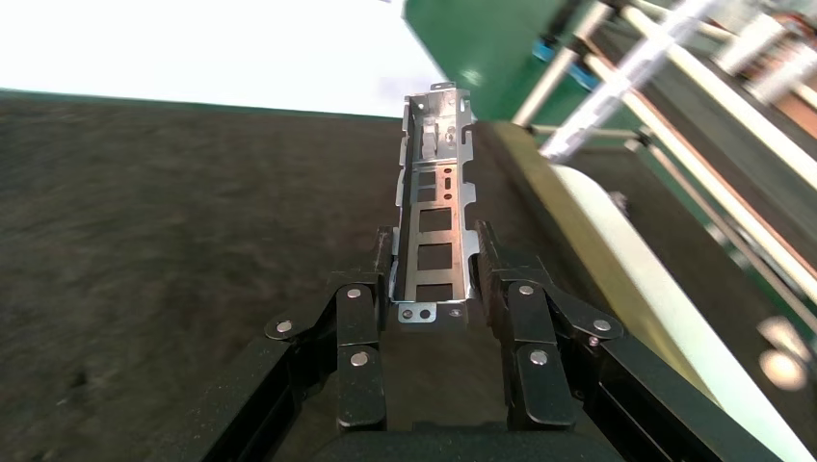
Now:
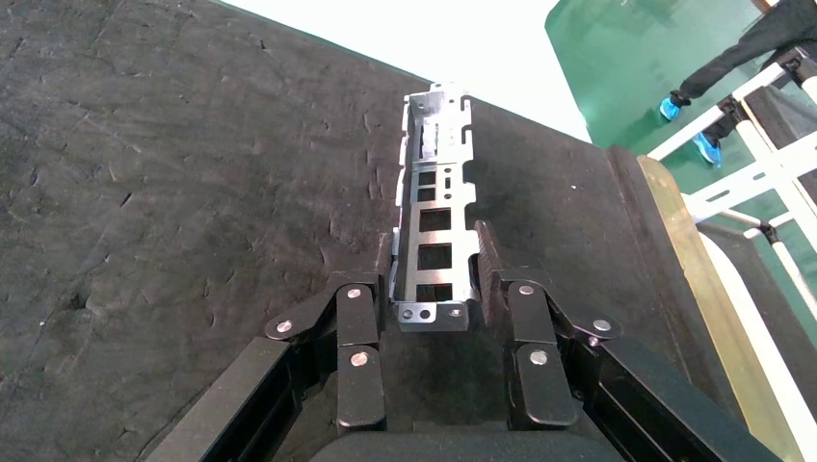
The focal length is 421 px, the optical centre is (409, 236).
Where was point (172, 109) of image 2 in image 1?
[97, 208]
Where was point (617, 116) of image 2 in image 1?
[499, 71]
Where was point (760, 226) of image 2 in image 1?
[638, 137]
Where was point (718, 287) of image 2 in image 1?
[576, 210]
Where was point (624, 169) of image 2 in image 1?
[487, 139]
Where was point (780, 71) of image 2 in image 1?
[604, 7]
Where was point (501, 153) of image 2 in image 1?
[381, 157]
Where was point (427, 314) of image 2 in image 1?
moved
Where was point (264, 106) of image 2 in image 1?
[173, 181]
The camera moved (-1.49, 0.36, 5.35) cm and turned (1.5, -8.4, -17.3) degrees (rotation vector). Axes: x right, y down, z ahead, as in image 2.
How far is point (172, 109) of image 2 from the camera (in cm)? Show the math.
Match in image 1: (97, 208)
Lens distortion: small
With the camera's turn undone = (97, 208) rotated by (-1.5, 8.4, 17.3) degrees = (202, 146)
Parallax in y = 146 - 109 = 37 px
Pixels from centre = 146 - 236 = -90 px
Depth = (focal length * move down - pixels from centre * move ahead) / parallax = (421 * 0.36 - (-90) * 5.35) / 37 = (151.56 - (-481.5)) / 37 = 633.06 / 37 = 17.1 cm
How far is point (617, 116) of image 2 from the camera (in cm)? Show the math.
Match in image 1: (499, 71)
Lens distortion: small
With the camera's turn undone = (499, 71) rotated by (-1.5, 8.4, 17.3) degrees = (610, 120)
Parallax in x = 610 - 617 = -7 px, too small to triangulate
Depth ~ 242.1 cm
